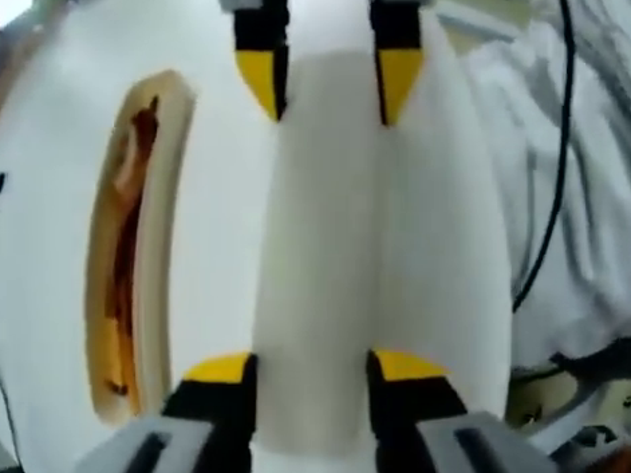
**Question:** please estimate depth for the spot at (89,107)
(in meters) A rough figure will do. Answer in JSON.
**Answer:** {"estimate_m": 0.19}

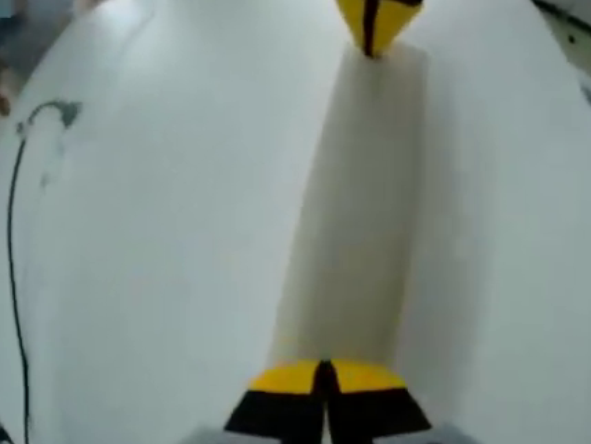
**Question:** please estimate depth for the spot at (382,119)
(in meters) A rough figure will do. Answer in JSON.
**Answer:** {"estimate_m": 0.16}

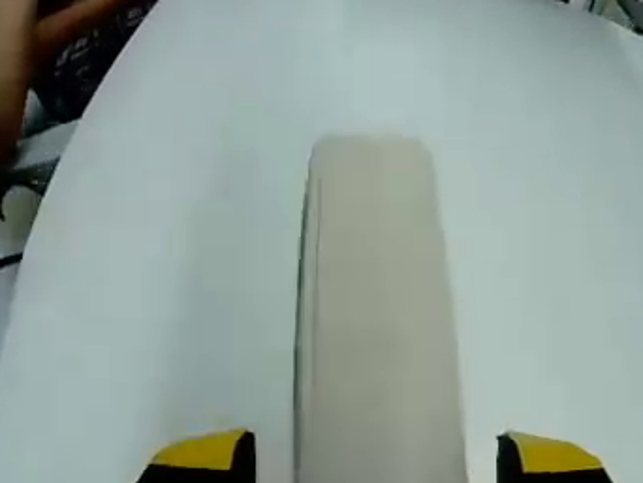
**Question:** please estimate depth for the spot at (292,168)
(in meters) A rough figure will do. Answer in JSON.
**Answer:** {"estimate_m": 0.21}

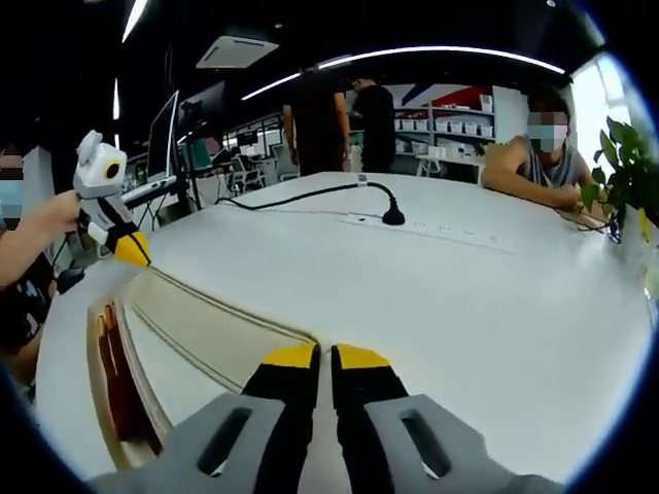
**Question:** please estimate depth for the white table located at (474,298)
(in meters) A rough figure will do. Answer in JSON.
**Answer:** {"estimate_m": 0.16}

